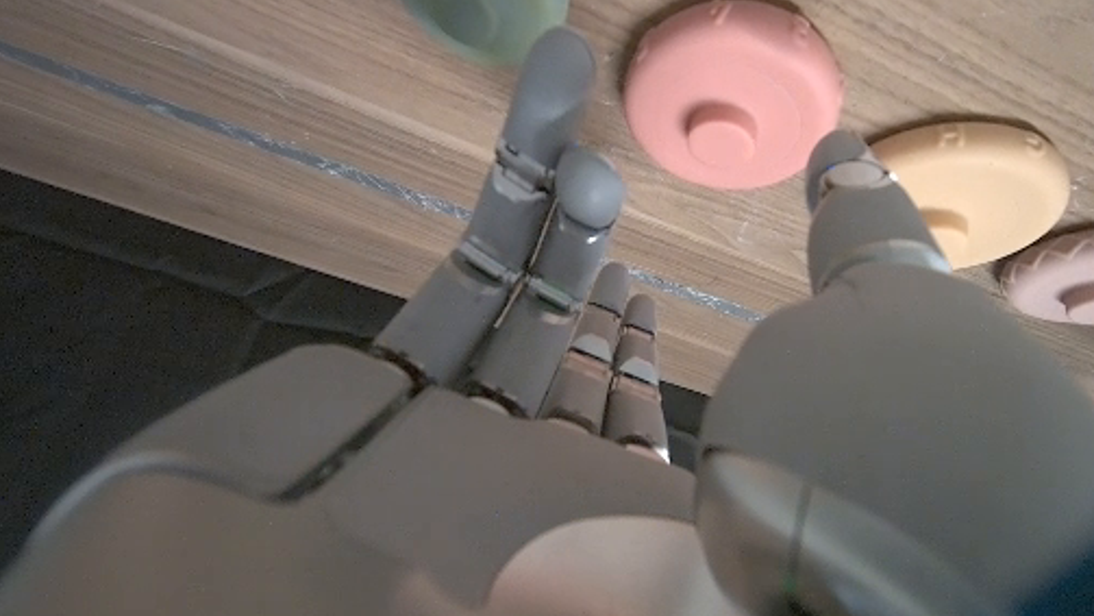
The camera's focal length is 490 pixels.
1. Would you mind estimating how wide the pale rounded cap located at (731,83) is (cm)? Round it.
8 cm
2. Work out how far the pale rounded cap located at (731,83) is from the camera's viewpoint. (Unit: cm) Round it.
17 cm
